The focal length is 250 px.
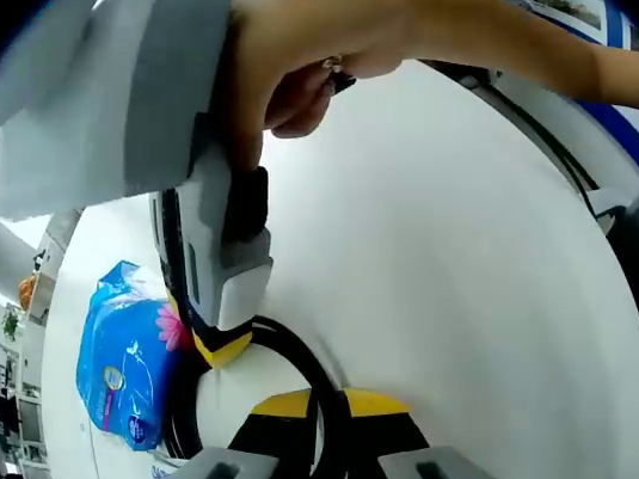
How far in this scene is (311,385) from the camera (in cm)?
12.0

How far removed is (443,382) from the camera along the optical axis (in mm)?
100

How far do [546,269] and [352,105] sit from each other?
259mm

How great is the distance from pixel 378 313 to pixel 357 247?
0.05 meters

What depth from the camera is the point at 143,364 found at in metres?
0.13

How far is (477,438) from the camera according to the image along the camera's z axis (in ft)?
0.25

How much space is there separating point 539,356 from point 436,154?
0.542 ft

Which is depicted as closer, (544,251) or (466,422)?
(466,422)

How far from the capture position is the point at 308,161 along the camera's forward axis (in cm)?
23.1

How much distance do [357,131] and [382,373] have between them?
0.21 m

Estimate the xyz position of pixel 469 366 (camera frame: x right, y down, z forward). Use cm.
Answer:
(7.6, 6.2, 9.9)

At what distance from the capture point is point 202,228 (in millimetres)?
69

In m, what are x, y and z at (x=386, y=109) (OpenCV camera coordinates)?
(0.070, -0.145, 0.244)

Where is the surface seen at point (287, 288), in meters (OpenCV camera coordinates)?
(-0.021, 0.032, 0.163)

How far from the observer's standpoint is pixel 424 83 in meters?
0.26

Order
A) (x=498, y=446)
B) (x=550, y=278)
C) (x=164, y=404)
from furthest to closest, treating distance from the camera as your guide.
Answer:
(x=164, y=404), (x=550, y=278), (x=498, y=446)

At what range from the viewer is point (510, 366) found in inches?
3.52

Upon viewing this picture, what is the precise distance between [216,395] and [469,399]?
15.7 cm

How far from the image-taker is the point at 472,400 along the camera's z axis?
8.9cm

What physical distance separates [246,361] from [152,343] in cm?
7.2

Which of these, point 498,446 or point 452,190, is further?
point 452,190

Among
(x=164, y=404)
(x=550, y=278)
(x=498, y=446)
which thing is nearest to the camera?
(x=498, y=446)
